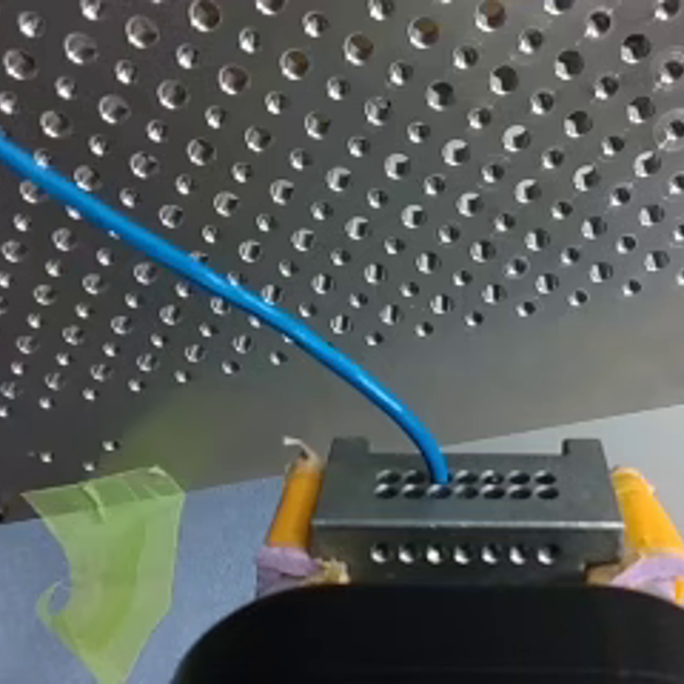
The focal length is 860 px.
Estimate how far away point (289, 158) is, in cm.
28.1
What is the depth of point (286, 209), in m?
0.294
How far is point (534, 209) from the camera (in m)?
0.296
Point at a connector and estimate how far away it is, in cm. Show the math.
Position in the image: (448, 500)
Opposite edges: (314, 511), (619, 511)
Apparent size = 619 − 314 = 305 px
Physical size ≈ 4.1 cm
Depth = focal length × physical size / apparent size = 860 × 4.1 / 305 = 11.6 cm
